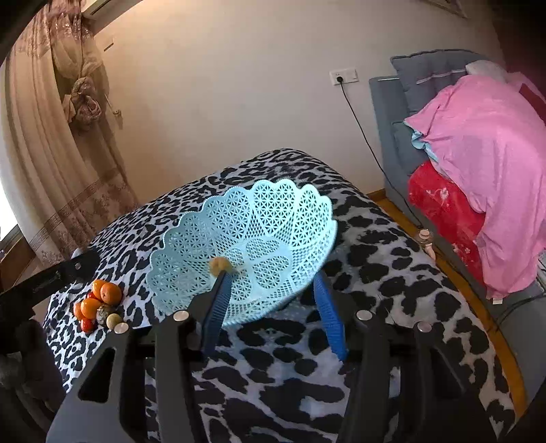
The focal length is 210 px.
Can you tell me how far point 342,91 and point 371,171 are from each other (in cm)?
57.6

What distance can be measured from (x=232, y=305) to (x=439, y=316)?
0.202 metres

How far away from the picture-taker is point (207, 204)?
302mm

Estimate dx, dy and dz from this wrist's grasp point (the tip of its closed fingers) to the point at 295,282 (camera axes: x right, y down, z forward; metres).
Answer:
(0.024, 0.022, 0.073)

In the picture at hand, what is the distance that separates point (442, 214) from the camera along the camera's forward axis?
2.510 ft

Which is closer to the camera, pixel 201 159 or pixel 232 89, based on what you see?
pixel 232 89

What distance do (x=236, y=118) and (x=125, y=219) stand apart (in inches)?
32.95

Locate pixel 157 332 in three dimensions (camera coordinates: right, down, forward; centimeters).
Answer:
(-4.2, 4.0, 6.2)

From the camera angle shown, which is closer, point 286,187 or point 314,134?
point 286,187

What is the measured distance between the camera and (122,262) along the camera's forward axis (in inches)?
13.51

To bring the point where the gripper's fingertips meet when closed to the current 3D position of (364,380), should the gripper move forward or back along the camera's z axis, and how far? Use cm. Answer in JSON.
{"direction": "back", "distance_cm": 8.6}

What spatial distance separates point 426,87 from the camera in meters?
0.758

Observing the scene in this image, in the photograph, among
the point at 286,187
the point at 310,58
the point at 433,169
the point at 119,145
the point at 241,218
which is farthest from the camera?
the point at 119,145

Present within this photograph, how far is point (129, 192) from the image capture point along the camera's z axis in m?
1.192

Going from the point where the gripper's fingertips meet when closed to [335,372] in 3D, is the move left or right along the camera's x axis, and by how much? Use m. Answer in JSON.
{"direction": "right", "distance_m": 0.048}

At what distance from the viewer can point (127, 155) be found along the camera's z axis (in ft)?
3.613

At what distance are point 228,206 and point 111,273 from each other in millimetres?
292

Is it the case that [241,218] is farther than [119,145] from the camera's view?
No

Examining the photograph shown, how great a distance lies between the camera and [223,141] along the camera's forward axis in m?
1.140

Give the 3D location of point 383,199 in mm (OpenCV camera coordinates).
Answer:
(828, -175, 1381)

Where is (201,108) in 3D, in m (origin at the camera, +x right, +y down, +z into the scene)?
(-0.393, -0.659, 1.025)

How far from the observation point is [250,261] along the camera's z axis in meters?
0.253

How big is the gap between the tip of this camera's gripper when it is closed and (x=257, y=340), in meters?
0.081

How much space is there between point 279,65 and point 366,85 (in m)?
0.552

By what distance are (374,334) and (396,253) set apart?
0.537 feet

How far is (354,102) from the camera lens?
1059 mm

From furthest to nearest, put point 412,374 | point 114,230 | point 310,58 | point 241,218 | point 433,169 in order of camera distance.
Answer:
point 310,58
point 433,169
point 114,230
point 241,218
point 412,374
